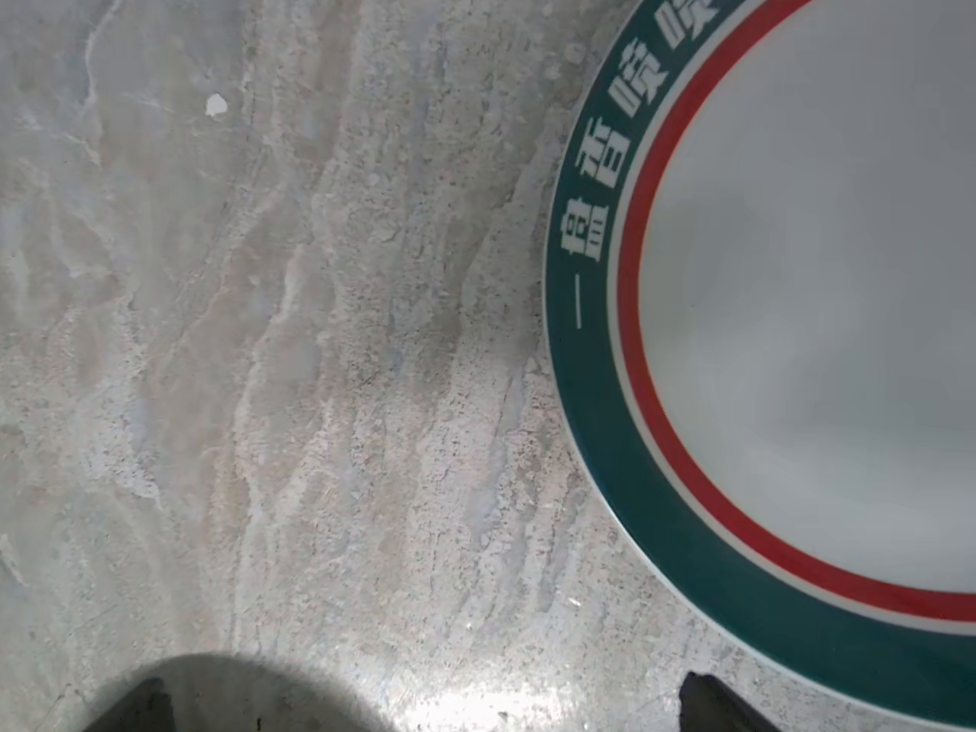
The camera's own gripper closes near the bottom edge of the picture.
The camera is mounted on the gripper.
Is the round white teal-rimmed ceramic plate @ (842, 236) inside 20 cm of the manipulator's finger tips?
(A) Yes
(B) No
(A) Yes
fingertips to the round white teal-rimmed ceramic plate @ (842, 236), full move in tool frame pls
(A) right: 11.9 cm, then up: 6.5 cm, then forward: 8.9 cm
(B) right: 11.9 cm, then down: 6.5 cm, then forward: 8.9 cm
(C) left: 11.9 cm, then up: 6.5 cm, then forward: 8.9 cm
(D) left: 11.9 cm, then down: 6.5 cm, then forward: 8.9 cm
(A) right: 11.9 cm, then up: 6.5 cm, then forward: 8.9 cm
